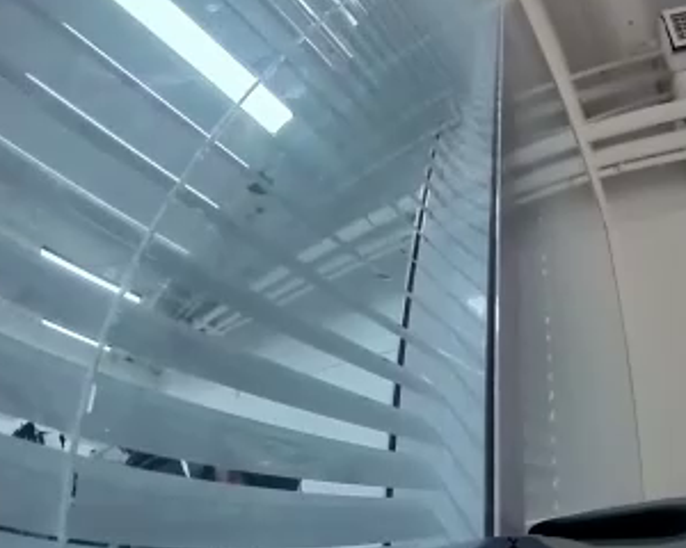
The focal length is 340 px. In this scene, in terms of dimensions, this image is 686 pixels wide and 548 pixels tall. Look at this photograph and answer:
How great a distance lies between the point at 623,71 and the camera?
5.104 feet

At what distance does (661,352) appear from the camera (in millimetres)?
1060

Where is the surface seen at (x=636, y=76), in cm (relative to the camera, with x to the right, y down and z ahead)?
(153.8, -132.2, 148.9)

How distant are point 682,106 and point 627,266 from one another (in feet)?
2.95

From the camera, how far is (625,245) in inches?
59.34

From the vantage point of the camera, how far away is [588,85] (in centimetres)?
169.9

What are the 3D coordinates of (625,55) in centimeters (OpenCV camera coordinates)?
(149.4, -147.8, 154.1)

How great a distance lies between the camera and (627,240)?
1516mm

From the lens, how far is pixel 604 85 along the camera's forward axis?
1.62 meters

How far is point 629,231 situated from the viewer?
1534mm

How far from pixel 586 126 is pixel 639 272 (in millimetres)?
831

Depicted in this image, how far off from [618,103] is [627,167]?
1.812ft

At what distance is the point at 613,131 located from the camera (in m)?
1.36

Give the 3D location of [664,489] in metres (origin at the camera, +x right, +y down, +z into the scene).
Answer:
(1.183, 0.828, 0.751)

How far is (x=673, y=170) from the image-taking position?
1527 mm
